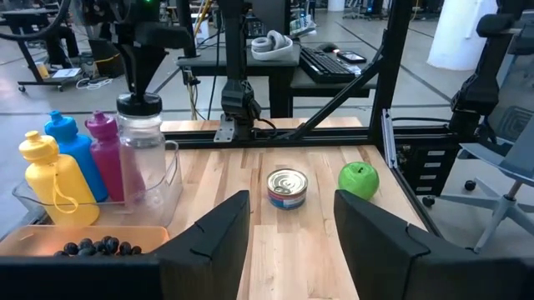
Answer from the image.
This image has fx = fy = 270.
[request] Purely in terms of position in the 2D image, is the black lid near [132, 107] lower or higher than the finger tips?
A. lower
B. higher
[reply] B
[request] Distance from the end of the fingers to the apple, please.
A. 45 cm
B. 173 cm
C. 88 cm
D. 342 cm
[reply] A
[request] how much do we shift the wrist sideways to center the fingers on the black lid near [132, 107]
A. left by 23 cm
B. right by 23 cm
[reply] A
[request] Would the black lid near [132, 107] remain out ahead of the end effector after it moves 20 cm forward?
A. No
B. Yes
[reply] B
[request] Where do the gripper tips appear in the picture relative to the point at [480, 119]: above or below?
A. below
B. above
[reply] A
